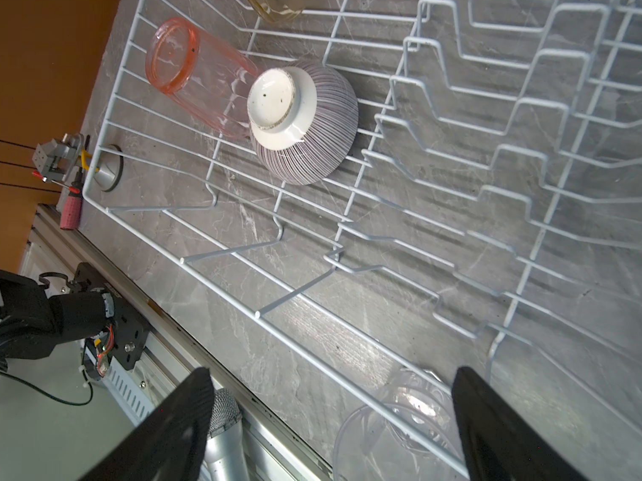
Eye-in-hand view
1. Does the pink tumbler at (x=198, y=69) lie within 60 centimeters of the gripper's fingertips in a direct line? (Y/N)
Y
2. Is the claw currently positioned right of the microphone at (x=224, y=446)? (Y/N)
Y
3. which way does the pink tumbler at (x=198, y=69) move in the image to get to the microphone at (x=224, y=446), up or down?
down
